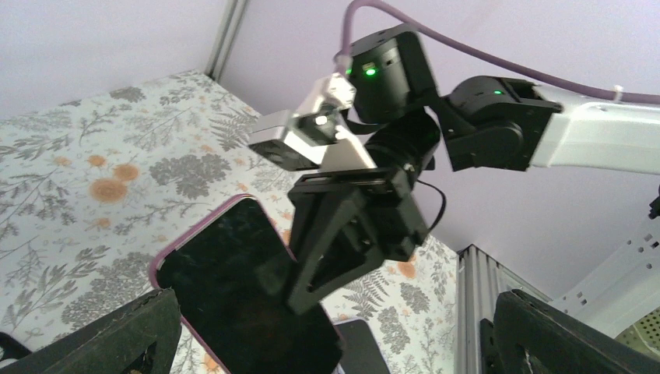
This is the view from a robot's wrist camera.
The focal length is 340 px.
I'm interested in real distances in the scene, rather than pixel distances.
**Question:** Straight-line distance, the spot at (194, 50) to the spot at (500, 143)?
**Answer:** 648 mm

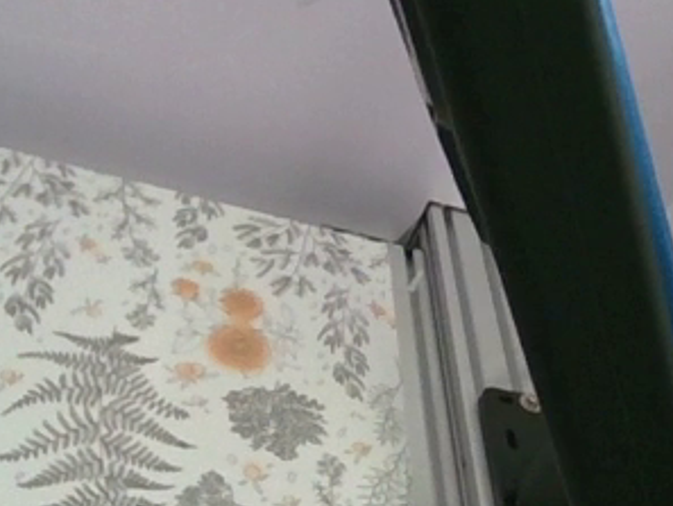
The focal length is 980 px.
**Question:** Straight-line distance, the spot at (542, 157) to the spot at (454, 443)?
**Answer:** 574 mm

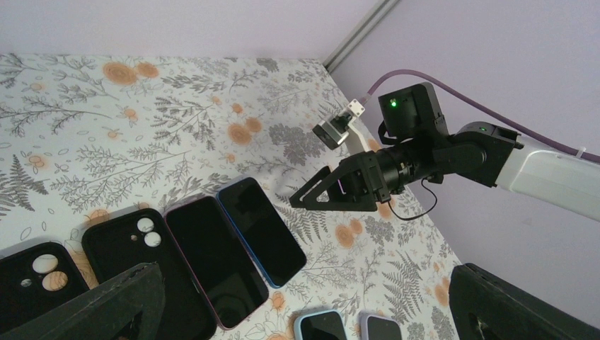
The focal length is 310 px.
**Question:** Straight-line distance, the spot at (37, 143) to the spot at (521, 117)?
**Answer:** 784 mm

